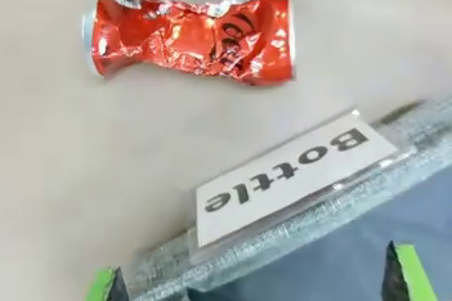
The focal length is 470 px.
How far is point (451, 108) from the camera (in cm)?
22.9
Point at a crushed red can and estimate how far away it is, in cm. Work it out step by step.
Location: (238, 40)
Edges: (85, 43), (294, 36)
Apparent span = √((294 − 85)² + (43 − 36)²) = 209 px
True span ≈ 11.6 cm
Depth = focal length × true span ÷ apparent span = 470 × 11.6 ÷ 209 = 26.1 cm
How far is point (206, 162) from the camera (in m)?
0.30
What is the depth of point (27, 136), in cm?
31.6
